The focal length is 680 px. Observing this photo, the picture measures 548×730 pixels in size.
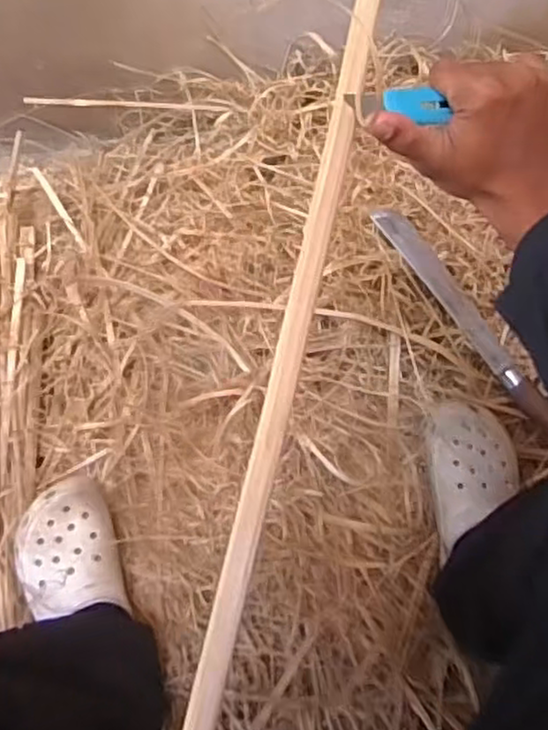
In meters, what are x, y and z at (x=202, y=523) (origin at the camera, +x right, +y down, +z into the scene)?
(-0.082, 0.182, 0.850)

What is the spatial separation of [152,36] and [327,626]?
2.530 ft

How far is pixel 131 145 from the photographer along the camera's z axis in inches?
37.94

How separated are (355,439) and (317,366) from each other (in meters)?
0.096

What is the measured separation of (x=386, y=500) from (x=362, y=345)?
0.178 meters

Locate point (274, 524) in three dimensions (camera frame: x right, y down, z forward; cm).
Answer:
(0.4, 17.3, 79.7)

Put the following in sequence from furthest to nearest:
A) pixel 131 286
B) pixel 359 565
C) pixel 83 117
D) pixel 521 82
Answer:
pixel 83 117, pixel 131 286, pixel 359 565, pixel 521 82

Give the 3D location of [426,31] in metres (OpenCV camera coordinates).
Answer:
(0.201, -0.440, 0.825)

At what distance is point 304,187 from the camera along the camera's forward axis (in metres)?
0.876

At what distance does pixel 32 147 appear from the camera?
40.72 inches

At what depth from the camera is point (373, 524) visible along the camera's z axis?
0.791m

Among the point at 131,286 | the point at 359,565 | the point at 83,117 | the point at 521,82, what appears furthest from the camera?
the point at 83,117

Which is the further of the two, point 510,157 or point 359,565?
point 359,565

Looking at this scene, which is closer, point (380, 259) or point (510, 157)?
point (510, 157)

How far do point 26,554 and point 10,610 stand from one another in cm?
6.8

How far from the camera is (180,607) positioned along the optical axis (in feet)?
2.749

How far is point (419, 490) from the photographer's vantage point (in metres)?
0.812

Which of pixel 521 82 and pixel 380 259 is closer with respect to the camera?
pixel 521 82

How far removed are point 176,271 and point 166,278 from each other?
16mm

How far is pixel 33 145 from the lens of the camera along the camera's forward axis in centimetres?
103.3

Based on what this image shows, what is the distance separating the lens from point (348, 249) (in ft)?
2.735

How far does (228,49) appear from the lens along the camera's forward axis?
0.880 metres

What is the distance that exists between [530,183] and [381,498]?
48.5cm
